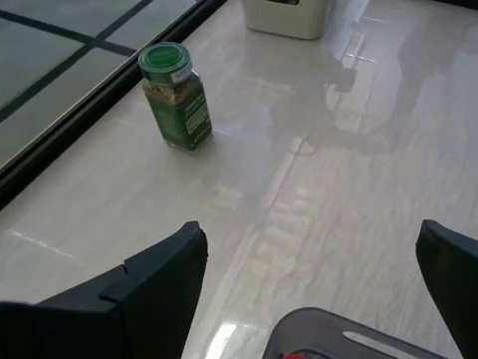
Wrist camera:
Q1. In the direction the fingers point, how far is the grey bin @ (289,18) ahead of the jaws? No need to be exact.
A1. around 42 cm

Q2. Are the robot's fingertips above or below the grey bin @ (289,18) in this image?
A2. below

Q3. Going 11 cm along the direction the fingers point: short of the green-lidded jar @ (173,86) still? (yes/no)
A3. yes

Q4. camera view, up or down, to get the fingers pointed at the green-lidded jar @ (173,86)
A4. up

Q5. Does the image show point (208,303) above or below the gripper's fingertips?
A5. below

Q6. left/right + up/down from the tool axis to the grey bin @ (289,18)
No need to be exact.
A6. left 0 cm, up 12 cm

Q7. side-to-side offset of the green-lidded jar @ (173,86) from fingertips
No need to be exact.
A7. left 11 cm

